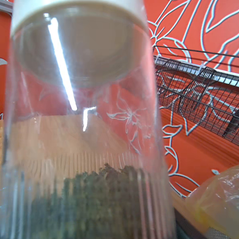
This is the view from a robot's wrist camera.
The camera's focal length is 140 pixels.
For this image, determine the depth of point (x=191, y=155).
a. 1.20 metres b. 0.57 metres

b. 0.57 metres

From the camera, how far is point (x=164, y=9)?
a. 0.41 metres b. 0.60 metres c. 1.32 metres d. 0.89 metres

b. 0.60 metres

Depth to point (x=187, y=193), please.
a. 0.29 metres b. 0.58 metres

b. 0.58 metres

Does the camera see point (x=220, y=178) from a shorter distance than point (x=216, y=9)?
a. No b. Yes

b. Yes

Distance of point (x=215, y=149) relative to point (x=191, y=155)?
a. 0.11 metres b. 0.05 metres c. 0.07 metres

c. 0.07 metres

